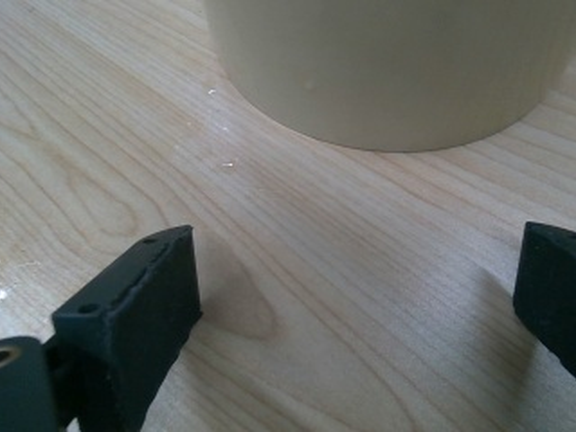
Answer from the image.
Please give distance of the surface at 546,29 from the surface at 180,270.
10.1 centimeters
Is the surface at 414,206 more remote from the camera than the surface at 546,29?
yes
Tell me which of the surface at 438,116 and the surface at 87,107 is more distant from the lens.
the surface at 87,107
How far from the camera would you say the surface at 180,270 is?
8.2 centimeters
